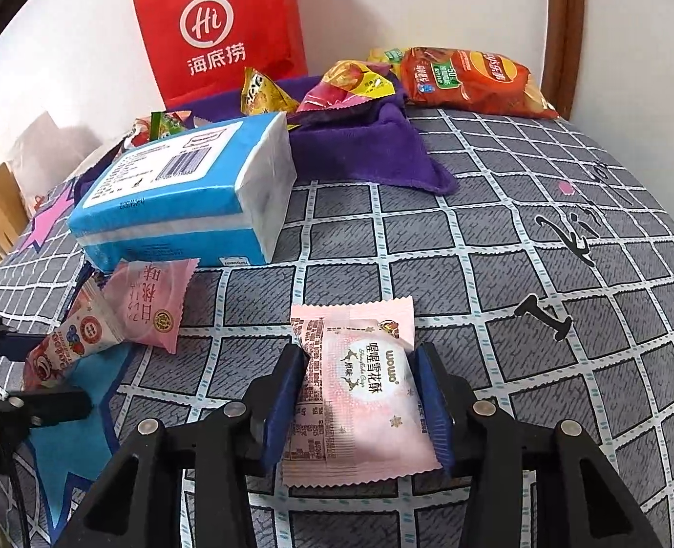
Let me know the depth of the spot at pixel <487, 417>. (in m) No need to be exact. About 0.07 m.
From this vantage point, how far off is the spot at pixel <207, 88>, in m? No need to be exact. About 0.36 m.
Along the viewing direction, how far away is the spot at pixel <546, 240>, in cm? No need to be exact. About 15 cm.
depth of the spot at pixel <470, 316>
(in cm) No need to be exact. About 13 cm.
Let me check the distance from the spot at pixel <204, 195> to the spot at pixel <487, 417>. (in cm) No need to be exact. About 14 cm.
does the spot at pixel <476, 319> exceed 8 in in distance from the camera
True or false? False.
